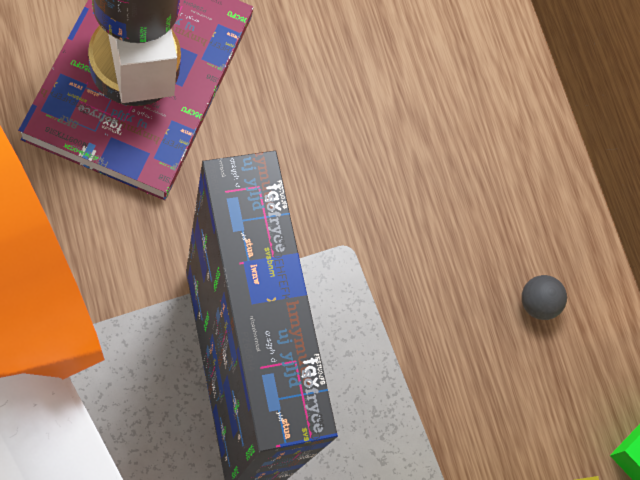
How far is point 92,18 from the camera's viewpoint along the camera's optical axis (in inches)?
42.38

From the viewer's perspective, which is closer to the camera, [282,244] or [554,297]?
[282,244]

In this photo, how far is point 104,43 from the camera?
40.62 inches

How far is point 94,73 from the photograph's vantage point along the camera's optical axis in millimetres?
1029

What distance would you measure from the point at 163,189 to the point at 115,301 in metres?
0.112

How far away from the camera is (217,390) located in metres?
0.921

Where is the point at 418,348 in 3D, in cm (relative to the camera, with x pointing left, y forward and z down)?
(-9.3, 104.8, 10.2)

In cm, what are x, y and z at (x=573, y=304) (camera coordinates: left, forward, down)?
(-24.7, 108.7, 6.3)

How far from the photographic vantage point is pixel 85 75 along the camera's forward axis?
105.7cm

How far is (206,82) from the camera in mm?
1074

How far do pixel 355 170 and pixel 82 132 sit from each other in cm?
26.4

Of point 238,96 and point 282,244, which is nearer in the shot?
point 282,244

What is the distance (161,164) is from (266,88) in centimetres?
14.0

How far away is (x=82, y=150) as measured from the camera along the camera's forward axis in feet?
3.390

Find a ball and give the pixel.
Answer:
(544, 297)

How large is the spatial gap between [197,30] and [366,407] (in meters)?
0.399

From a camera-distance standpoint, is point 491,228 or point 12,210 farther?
point 491,228

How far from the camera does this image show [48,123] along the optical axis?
1036 mm
